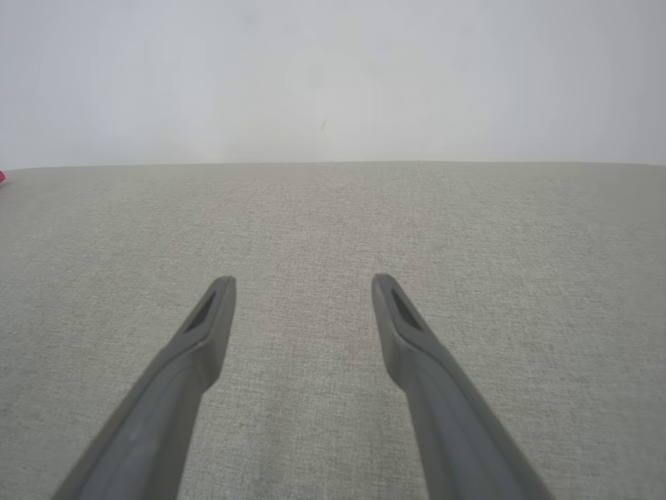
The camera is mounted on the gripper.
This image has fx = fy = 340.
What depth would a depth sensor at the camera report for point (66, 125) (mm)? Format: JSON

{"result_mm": 605}

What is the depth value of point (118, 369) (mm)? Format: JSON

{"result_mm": 187}

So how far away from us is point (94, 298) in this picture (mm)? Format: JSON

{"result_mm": 230}

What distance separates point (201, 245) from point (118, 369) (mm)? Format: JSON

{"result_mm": 115}

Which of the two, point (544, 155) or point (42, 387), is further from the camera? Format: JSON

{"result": "point (544, 155)"}

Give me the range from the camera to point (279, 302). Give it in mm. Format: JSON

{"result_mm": 221}

